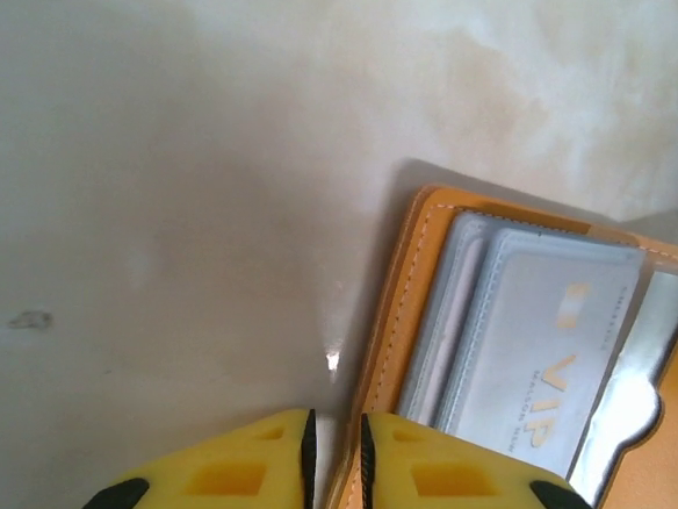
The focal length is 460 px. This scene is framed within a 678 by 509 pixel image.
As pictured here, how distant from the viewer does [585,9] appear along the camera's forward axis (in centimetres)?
10.1

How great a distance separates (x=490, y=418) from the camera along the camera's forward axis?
0.104 meters

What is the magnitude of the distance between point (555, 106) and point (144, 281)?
0.095m

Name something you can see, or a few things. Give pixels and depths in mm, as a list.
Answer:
- small bright glint (333, 360): 95 mm

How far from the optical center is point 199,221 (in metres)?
0.075

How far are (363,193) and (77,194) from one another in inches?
1.89

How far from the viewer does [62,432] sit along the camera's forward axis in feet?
0.241

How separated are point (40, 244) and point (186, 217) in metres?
0.021

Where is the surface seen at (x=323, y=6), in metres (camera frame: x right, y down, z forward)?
(-0.003, -0.040, 0.075)

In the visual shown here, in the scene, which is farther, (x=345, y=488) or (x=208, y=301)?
(x=345, y=488)

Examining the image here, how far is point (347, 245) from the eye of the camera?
89 millimetres

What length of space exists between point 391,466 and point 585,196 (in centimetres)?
8.9

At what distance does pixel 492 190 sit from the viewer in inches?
4.04

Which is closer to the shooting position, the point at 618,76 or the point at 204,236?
the point at 204,236

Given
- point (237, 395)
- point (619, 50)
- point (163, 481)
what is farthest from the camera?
point (619, 50)

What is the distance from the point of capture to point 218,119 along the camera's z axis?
72 millimetres

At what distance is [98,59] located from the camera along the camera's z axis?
0.205ft

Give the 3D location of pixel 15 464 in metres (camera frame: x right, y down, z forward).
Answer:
(-0.052, 0.034, 0.071)
